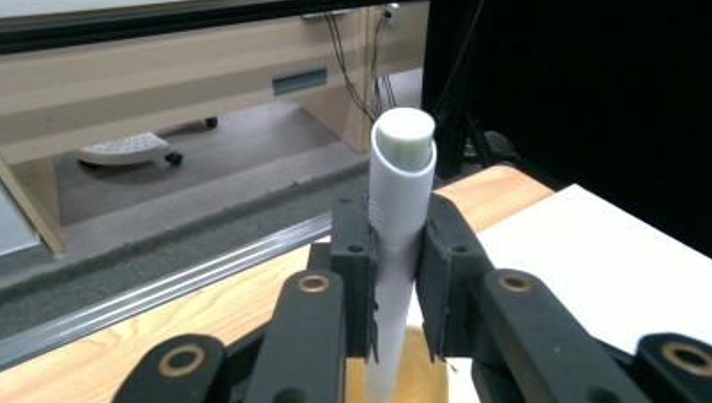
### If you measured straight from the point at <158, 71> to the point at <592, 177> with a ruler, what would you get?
Approximately 1.39 meters

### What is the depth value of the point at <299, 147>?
Approximately 1.74 meters

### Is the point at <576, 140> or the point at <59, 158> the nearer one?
The point at <576, 140>

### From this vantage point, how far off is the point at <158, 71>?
Approximately 1.09 meters

